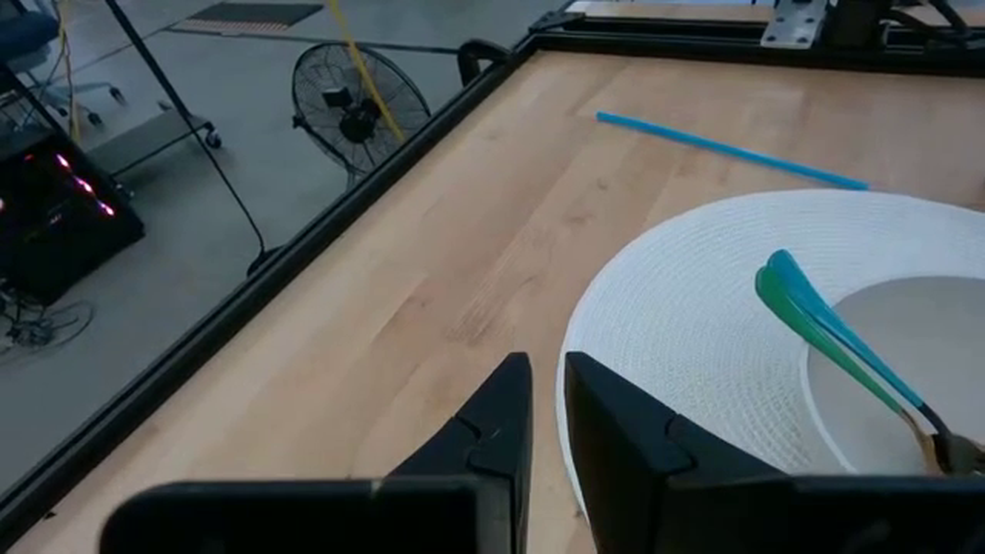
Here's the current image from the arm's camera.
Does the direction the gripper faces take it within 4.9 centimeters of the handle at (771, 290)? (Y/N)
N
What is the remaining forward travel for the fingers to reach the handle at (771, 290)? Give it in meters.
Around 0.116 meters
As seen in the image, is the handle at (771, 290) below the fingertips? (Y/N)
N
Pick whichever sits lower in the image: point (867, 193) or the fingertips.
The fingertips
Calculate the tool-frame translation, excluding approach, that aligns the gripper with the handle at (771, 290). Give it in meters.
Right: 0.115 meters, down: 0.025 meters
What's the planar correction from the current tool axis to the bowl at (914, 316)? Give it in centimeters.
Right: 20.2 centimeters, down: 4.6 centimeters
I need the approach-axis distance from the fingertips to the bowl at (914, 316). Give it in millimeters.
Around 134 millimeters
